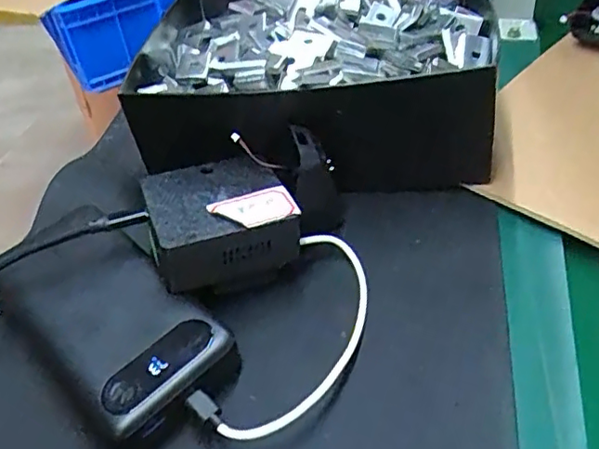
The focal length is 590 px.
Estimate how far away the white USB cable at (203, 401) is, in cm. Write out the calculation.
Edge pixels: (356, 253), (223, 438)
Real size ≈ 11.9 cm
Apparent size = √((356 − 223)² + (438 − 253)²) = 228 px
Depth = focal length × real size ÷ apparent size = 590 × 11.9 ÷ 228 = 30.8 cm
